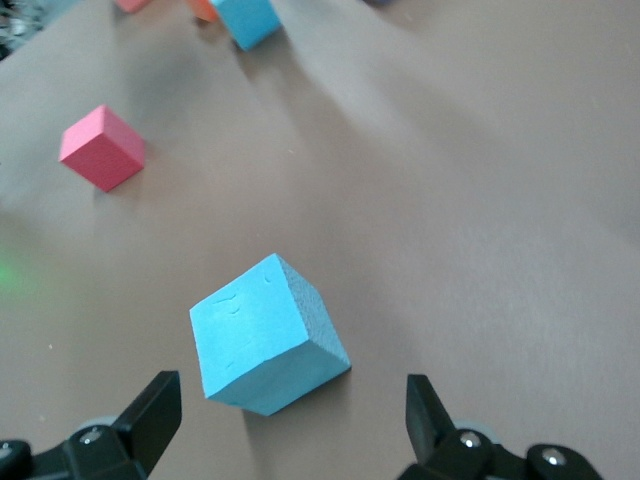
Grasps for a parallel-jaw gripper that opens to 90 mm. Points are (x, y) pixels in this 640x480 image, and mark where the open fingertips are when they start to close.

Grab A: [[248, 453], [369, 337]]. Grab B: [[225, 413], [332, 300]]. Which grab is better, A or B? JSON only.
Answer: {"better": "B", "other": "slips"}

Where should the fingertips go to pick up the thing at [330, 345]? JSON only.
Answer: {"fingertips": [[221, 404], [335, 306]]}

